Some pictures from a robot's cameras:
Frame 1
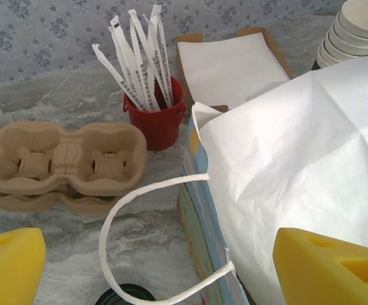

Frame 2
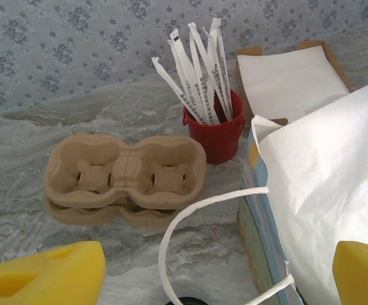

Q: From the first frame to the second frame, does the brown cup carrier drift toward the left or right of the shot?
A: right
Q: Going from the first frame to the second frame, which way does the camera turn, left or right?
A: left
